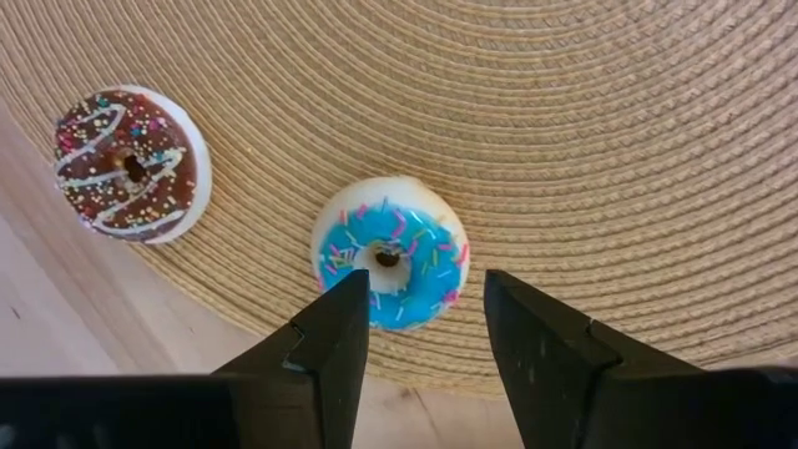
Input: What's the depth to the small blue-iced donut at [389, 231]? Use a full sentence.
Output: The camera sees the small blue-iced donut at [389, 231] at a depth of 11.7cm.
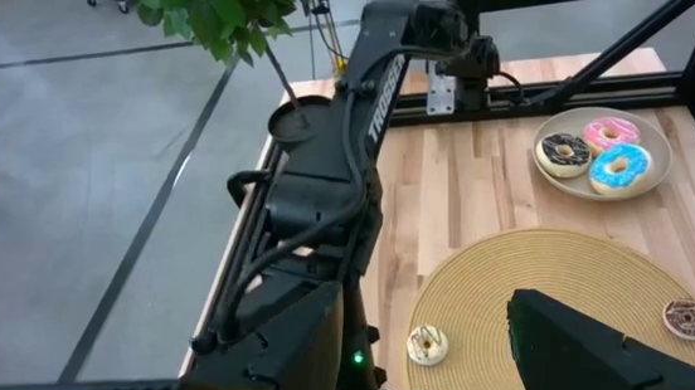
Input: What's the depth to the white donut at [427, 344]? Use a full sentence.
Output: The camera sees the white donut at [427, 344] at a depth of 50.1cm.
